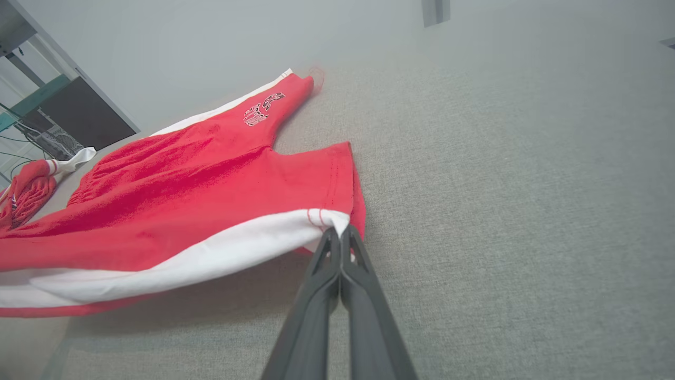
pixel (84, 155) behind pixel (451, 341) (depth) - 38.7 centimeters
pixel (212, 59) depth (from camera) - 70.3 centimeters
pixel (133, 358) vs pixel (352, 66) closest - Pixel (133, 358)
